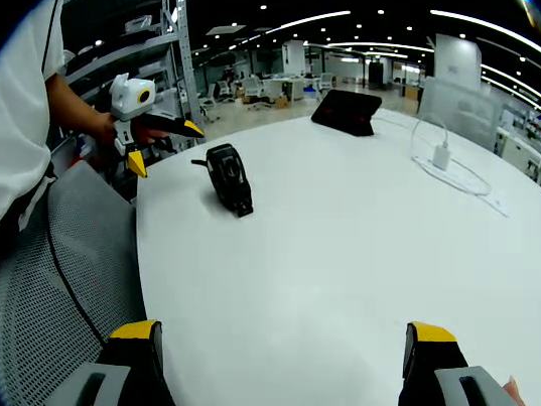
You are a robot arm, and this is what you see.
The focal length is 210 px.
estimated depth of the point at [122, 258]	9.7 in
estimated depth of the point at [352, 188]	12.3 in
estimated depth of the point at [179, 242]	10.0 in
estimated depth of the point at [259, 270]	8.3 in
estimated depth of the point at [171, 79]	47.8 in
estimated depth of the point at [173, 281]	8.1 in
